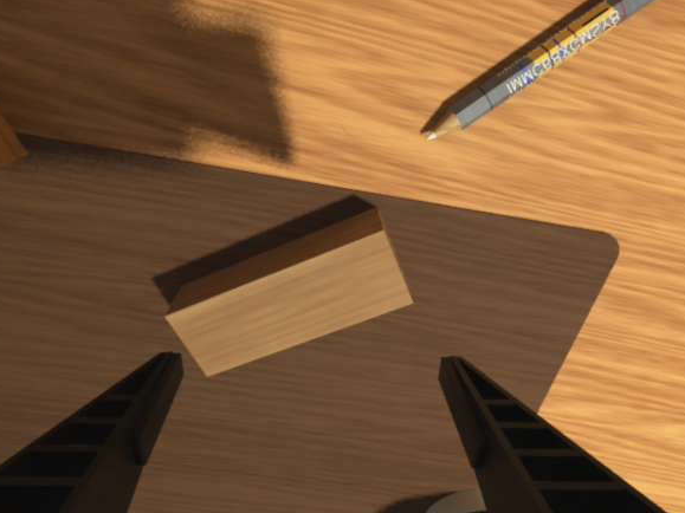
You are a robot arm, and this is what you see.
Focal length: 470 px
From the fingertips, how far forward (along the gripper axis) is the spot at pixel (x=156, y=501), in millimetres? 118 mm
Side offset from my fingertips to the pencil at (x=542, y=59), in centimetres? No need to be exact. 8 cm right
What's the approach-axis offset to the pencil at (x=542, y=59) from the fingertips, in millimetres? 95 mm
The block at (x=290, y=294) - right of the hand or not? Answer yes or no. no
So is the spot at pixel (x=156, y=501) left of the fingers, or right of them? left
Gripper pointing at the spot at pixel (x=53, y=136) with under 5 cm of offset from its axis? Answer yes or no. no
